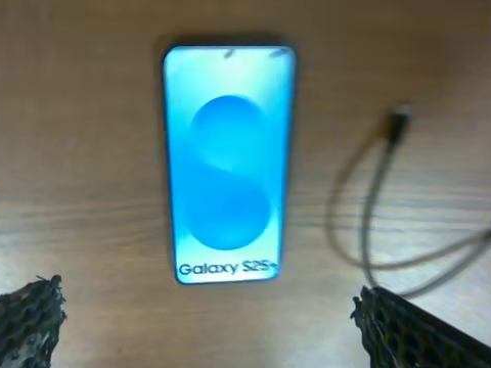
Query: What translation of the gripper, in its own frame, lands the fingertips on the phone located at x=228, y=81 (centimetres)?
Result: 0.7cm to the right, 4.1cm up and 12.9cm forward to reach the phone.
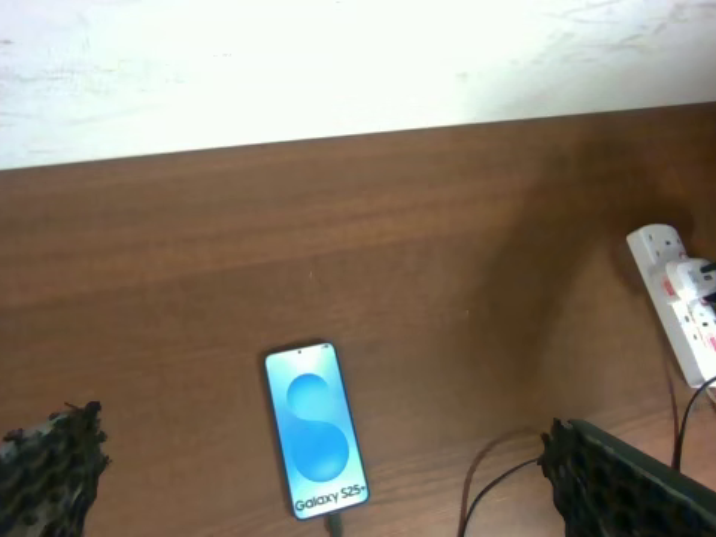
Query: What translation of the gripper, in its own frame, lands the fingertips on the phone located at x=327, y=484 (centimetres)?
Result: 0.6cm to the left, 31.3cm down and 25.2cm forward to reach the phone.
